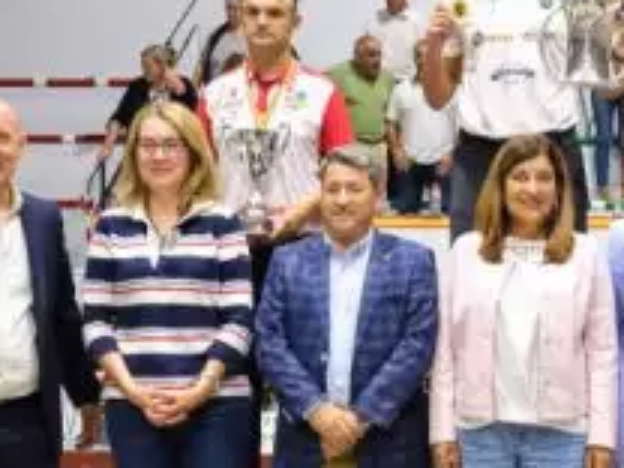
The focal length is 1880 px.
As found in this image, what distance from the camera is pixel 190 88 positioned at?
40.7 ft

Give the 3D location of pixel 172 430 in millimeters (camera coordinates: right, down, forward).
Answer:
(-337, 478, 4632)

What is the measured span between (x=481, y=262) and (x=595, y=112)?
324 inches

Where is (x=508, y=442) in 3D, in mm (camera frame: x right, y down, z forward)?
(478, 509, 4569)

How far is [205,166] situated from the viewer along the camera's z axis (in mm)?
4675

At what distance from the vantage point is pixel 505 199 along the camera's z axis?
4585 millimetres

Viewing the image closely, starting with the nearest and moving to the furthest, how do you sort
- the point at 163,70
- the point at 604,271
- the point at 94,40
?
the point at 604,271 < the point at 163,70 < the point at 94,40

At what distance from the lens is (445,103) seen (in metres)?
5.05

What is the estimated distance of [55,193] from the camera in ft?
46.0

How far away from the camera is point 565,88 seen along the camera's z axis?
4964 millimetres

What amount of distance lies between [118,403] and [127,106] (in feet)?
27.2

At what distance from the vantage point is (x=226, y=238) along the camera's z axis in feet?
15.3

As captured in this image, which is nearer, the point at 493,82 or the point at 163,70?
the point at 493,82

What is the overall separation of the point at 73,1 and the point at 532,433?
1113cm

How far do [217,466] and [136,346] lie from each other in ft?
1.15

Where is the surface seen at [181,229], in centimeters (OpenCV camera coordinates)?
(-31, -1, 465)

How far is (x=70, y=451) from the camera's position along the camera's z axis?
9.67 m

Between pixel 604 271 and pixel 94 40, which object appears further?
pixel 94 40

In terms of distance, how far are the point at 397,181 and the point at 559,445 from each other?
769cm

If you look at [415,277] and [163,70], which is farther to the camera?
[163,70]

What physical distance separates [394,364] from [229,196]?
77 centimetres

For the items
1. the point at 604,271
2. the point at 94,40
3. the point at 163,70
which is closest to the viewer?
the point at 604,271

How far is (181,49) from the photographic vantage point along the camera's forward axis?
14.6 meters
